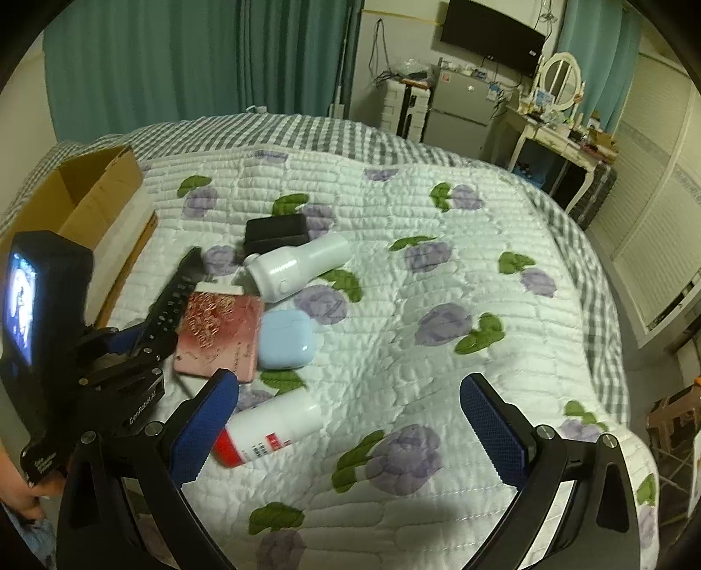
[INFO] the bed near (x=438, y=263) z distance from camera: 25 centimetres
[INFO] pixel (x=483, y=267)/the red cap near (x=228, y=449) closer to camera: The red cap near (x=228, y=449)
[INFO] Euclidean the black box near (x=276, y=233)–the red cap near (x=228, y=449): 19 centimetres
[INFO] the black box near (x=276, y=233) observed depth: 25 centimetres
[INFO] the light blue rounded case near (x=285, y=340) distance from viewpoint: 20 centimetres
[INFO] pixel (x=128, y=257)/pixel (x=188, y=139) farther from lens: Pixel (x=188, y=139)
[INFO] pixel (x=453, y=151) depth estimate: 151 centimetres
